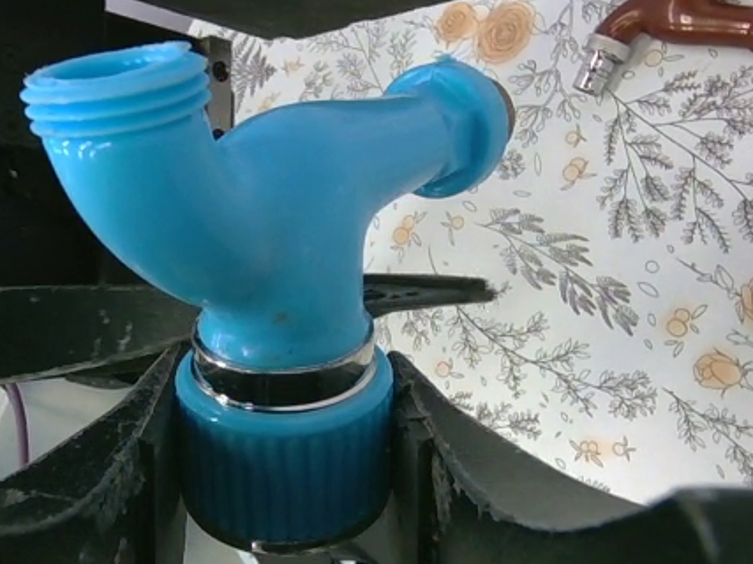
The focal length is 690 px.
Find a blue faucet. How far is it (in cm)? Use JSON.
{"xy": [244, 222], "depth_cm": 8.7}
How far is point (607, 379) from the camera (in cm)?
34.2
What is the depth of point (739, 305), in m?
0.308
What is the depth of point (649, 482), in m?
0.320
